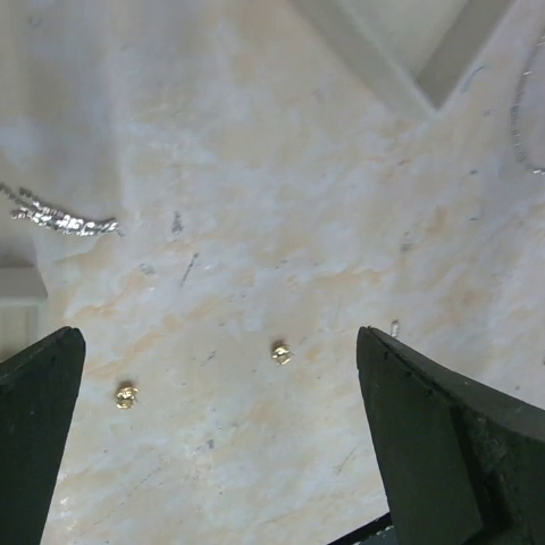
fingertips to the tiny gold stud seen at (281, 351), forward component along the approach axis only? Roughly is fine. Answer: 7 cm.
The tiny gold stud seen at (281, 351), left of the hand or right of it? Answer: Right.
